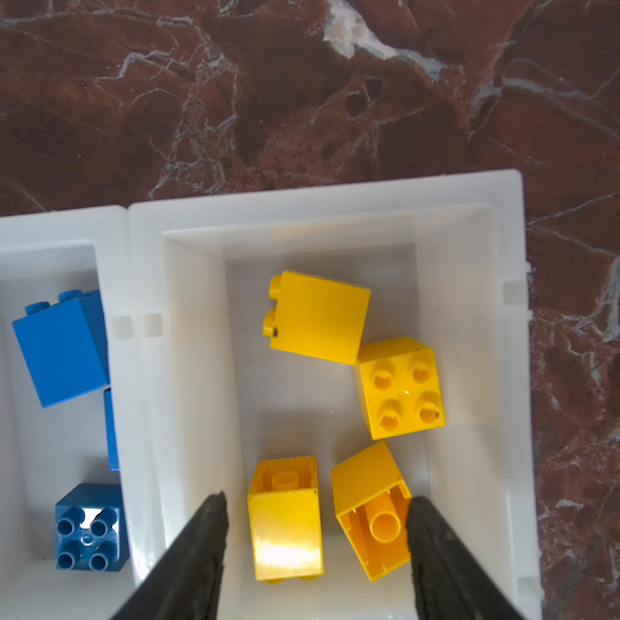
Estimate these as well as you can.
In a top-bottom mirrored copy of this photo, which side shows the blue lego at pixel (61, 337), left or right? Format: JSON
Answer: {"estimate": "left"}
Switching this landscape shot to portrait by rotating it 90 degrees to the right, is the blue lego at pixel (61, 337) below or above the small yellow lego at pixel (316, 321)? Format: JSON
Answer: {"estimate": "above"}
